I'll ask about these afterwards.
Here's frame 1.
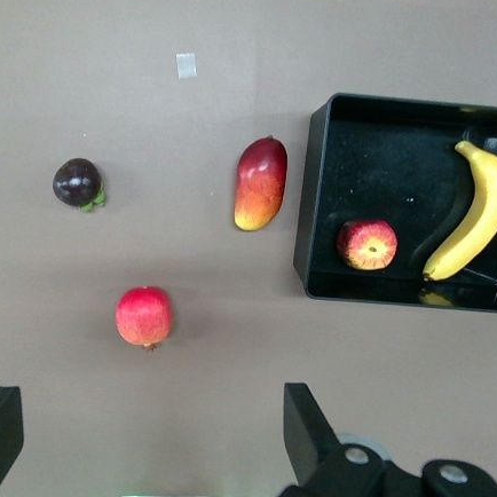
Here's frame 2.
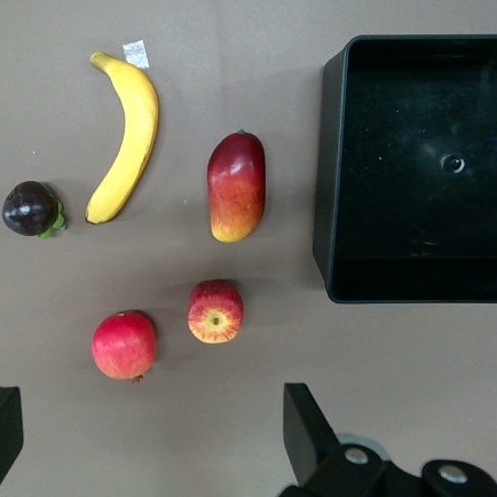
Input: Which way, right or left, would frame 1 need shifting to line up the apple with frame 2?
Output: left
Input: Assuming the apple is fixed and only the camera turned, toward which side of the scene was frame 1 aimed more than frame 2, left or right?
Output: left
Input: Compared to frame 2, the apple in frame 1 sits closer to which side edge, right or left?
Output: right
